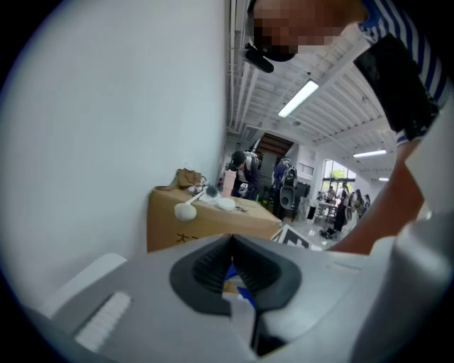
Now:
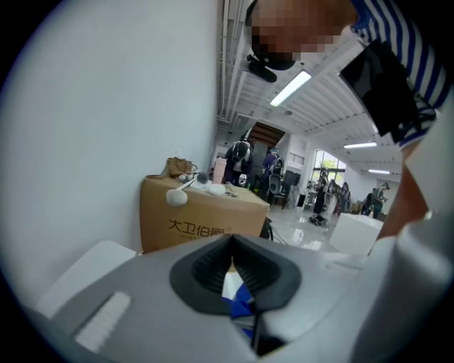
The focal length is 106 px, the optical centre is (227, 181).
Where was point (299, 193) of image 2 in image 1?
[309, 204]
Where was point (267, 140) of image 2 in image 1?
[276, 150]
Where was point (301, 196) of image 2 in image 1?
[311, 207]
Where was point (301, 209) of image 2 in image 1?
[311, 221]
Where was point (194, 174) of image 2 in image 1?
[203, 186]
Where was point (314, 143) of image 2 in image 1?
[323, 153]
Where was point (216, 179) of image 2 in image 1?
[225, 191]
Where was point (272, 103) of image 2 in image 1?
[280, 114]
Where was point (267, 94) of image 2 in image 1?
[275, 105]
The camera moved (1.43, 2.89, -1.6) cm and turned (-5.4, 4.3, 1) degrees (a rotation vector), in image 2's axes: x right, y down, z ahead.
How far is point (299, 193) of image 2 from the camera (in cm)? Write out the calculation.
Match in image 1: (309, 204)
Lens distortion: too large to triangulate
Depth ≈ 302.2 cm
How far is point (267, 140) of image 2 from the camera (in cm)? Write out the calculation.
Match in image 1: (276, 150)
Lens distortion: small
With the camera's turn undone = (276, 150) rotated by (5.4, -4.3, -1) degrees = (267, 139)
Parallax in y = 139 - 140 = -1 px, too small to triangulate
Depth ≈ 378.7 cm
